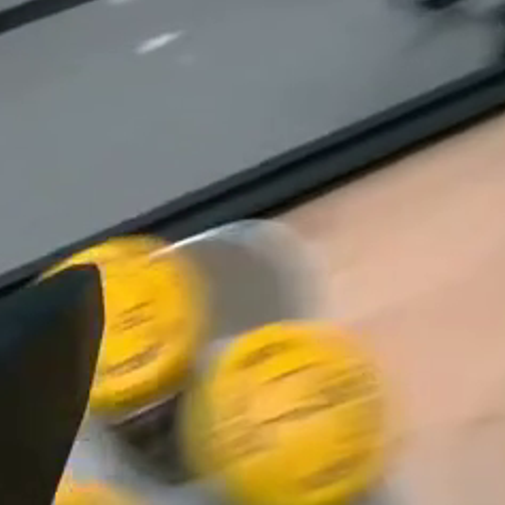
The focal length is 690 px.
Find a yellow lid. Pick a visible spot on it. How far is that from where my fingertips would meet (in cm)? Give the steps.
Where the fingertips would meet: at (330, 305), depth ~ 11.0 cm
Yellow lid: at (286, 403), depth ~ 17.3 cm
Forward = object depth - fingertip depth = 17.3 - 11.0 = 6.3 cm
Right of the fingertips ~ -0.5 cm
Down from the fingertips ~ 3.6 cm
Total distance = sqrt(forward**2 + right**2 + down**2) = sqrt(6.3**2 + (-0.5)**2 + 3.6**2) = 7.3 cm
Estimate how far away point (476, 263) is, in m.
0.316
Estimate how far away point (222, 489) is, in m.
0.170
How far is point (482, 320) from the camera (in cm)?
30.1
